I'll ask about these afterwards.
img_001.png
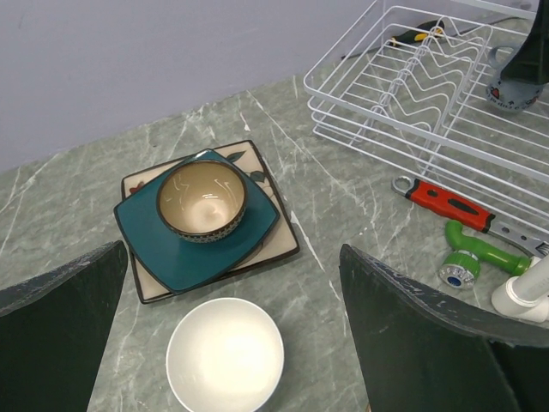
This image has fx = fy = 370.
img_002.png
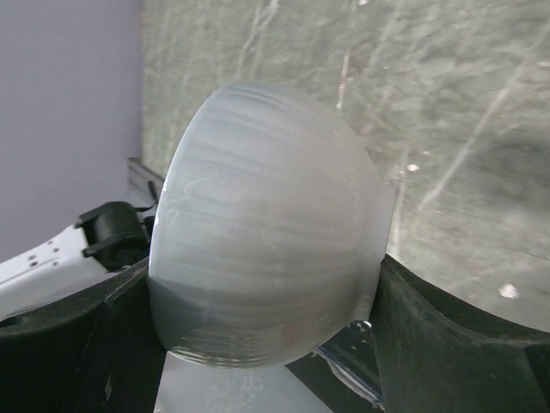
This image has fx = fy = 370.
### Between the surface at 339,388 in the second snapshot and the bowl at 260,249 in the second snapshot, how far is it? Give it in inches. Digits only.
12.5

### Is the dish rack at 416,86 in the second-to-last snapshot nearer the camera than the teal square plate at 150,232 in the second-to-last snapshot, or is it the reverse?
teal square plate

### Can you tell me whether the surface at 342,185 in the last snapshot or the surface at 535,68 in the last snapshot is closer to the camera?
surface at 342,185 in the last snapshot

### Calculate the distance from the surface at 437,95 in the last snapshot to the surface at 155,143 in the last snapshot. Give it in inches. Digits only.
21.5

